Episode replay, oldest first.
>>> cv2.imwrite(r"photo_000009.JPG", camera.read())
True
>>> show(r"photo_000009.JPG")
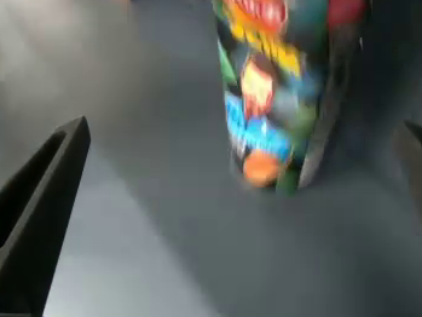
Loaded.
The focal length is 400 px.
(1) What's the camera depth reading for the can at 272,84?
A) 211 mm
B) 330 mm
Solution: A) 211 mm
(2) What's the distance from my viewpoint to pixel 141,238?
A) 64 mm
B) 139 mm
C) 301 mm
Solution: C) 301 mm
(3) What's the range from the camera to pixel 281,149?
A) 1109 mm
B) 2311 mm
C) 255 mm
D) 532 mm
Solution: C) 255 mm
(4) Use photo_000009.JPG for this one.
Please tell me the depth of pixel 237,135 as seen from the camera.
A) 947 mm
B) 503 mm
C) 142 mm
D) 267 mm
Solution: D) 267 mm
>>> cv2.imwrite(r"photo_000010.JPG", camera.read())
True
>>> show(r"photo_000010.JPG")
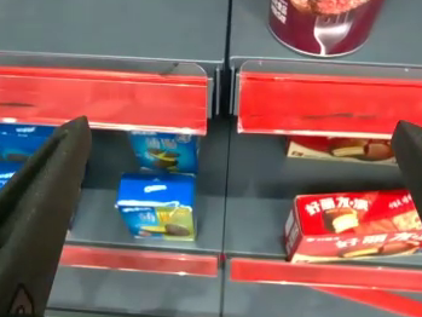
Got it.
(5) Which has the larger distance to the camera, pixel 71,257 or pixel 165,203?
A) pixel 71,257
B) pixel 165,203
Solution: A) pixel 71,257
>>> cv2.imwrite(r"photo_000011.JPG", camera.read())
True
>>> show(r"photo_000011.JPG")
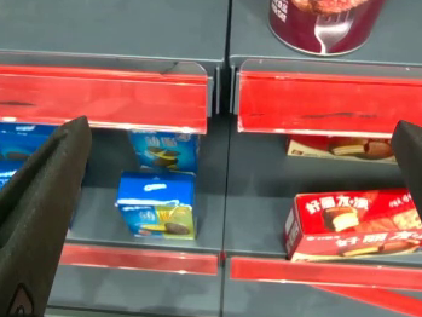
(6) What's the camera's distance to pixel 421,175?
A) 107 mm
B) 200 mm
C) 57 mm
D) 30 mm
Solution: A) 107 mm
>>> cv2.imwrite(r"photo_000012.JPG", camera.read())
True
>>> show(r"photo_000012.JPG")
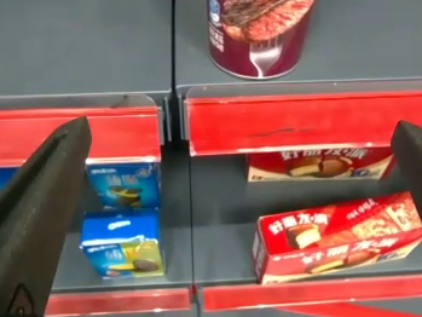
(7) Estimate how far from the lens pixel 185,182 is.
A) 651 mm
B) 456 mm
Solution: A) 651 mm
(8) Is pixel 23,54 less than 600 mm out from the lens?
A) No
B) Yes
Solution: B) Yes
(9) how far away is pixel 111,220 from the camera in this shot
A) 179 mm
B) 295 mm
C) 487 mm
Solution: C) 487 mm
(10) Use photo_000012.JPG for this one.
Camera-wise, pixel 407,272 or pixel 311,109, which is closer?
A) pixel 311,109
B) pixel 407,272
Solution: A) pixel 311,109
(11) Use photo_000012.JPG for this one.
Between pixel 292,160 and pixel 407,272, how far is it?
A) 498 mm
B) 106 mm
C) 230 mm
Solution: C) 230 mm
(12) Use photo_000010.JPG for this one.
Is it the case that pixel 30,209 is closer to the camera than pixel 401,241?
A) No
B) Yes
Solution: B) Yes
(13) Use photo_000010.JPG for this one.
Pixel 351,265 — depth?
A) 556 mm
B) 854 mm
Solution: A) 556 mm
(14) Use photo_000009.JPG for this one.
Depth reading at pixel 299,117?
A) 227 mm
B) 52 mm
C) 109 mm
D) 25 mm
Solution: A) 227 mm
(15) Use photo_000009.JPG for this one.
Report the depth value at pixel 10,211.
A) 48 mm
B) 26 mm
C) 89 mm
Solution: C) 89 mm
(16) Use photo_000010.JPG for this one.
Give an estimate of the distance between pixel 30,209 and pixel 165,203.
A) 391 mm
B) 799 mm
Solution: A) 391 mm
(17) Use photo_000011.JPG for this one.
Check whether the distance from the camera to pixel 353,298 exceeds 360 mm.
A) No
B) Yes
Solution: B) Yes
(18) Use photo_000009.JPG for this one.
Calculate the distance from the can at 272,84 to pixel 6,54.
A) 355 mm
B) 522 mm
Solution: A) 355 mm
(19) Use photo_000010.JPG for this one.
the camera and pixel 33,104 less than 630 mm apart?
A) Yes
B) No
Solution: A) Yes
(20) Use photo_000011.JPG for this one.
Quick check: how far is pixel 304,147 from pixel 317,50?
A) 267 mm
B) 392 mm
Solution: B) 392 mm
